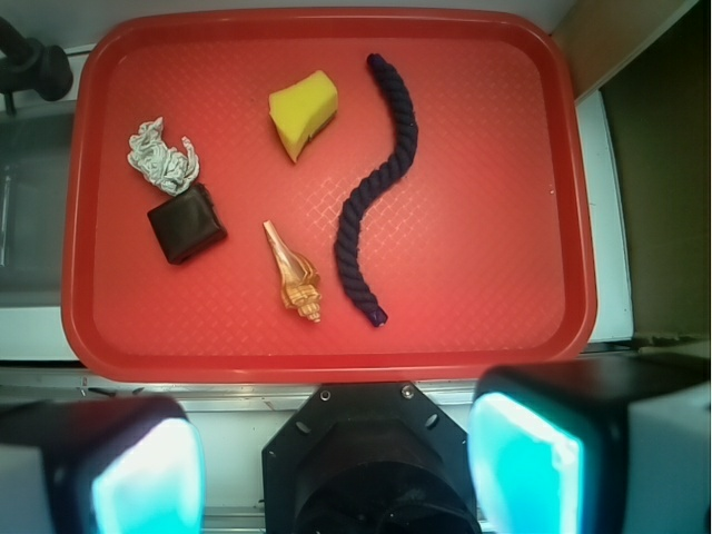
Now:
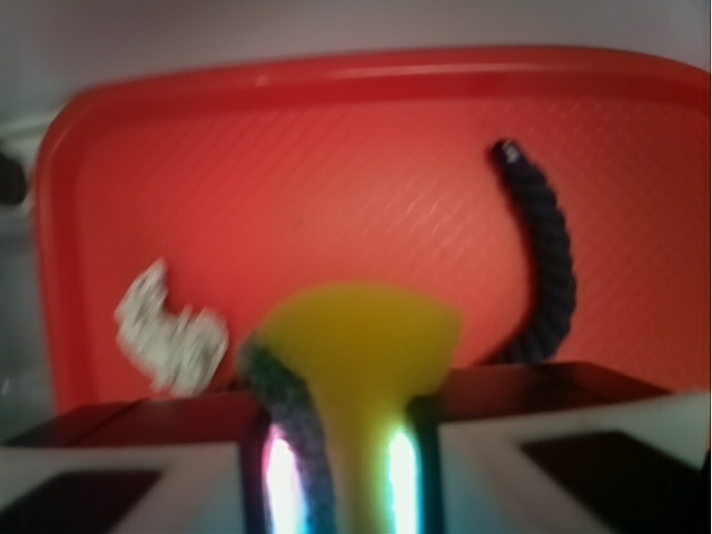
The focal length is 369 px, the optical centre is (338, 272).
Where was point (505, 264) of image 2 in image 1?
[378, 123]
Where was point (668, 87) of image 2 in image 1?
[472, 26]
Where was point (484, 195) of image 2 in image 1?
[363, 84]
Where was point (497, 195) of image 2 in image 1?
[371, 84]
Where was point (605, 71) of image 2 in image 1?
[430, 18]
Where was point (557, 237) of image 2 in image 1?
[404, 99]
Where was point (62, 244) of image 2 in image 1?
[95, 110]
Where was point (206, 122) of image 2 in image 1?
[197, 44]
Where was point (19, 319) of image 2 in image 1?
[48, 169]
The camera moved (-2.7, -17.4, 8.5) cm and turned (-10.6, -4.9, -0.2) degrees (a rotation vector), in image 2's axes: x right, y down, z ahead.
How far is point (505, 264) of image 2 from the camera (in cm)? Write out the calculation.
Same point in image 1: (378, 123)
Lens distortion: small
Without the rotation = (378, 123) rotated by (10.6, 4.9, 0.2) degrees = (417, 33)
Parallax in y = 33 - 264 = -231 px
Pixels from centre = 33 - 272 = -239 px
Depth = (focal length × move down - pixels from centre × move ahead) / parallax = (369 × (-17.4) - (-239) × 8.5) / (-231) = (-6420.6 - (-2031.5)) / (-231) = -4389.1 / (-231) = 19.0 cm
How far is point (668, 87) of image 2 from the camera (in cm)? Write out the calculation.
Same point in image 1: (472, 26)
Lens distortion: too large to triangulate
Estimated depth ≈ 16.9 cm
